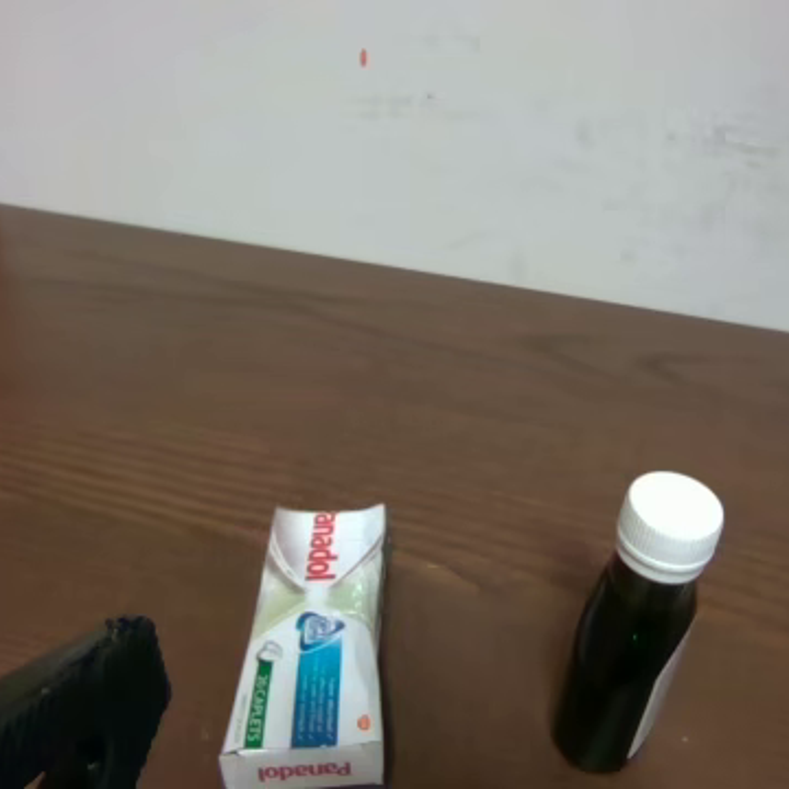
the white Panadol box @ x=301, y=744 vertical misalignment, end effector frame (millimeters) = down: 125
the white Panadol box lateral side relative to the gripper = left
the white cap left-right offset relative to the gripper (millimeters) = right: 56
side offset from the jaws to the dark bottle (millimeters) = right: 48
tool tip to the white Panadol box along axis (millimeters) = 82
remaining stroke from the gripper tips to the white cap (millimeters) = 106
